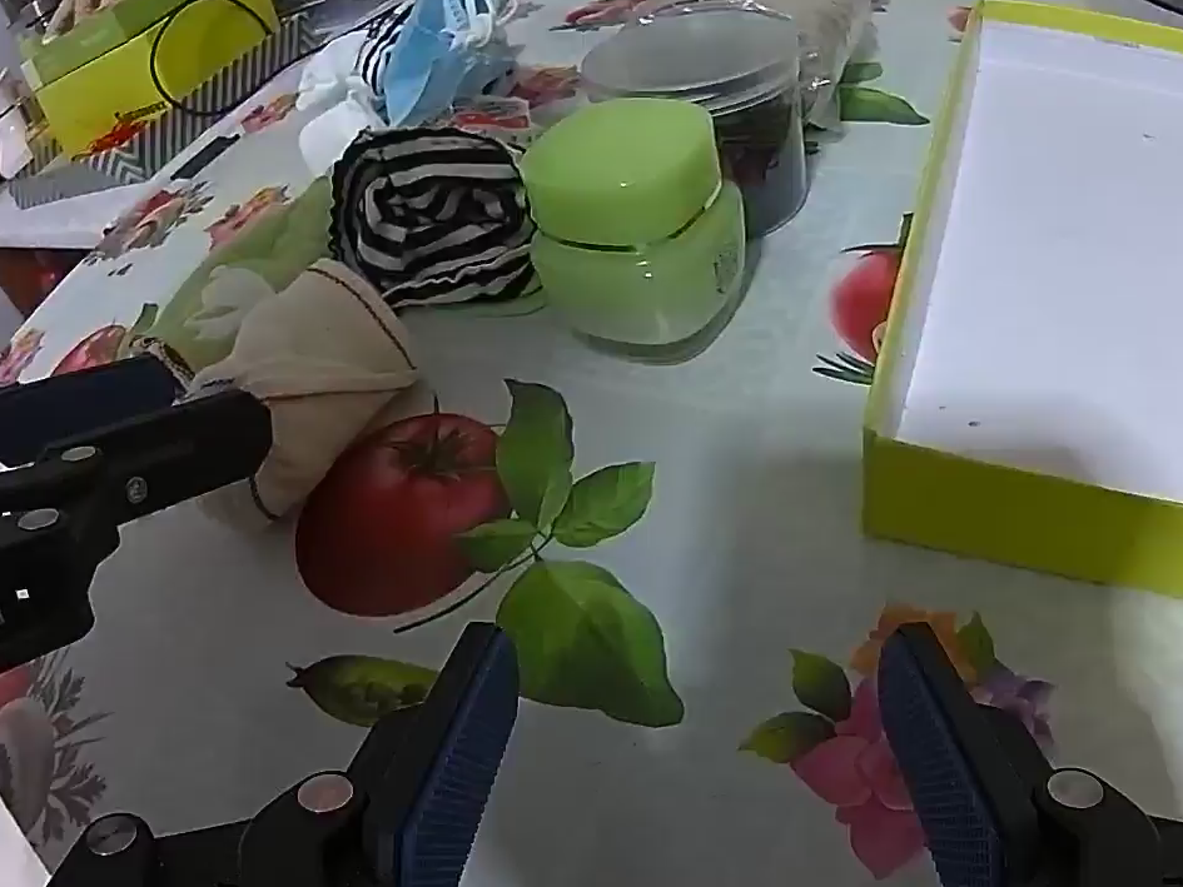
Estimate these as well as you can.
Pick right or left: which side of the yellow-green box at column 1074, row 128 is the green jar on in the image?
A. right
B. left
B. left
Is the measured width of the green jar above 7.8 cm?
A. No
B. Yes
A. No
